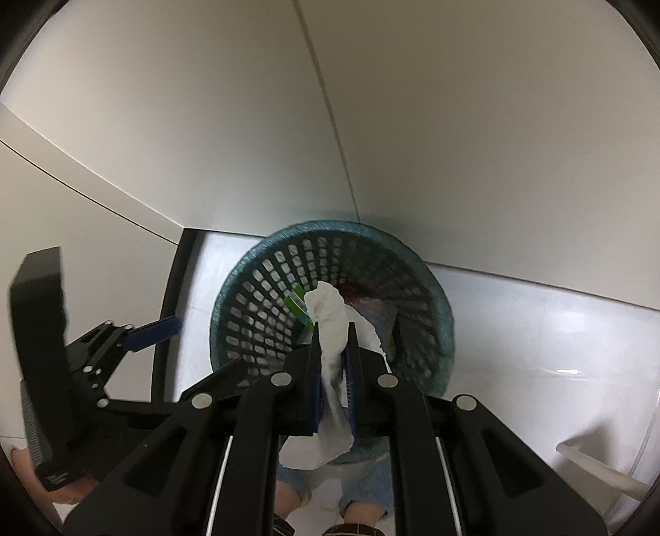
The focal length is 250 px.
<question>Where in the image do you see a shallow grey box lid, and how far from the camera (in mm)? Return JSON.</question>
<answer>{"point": null, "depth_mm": null}</answer>
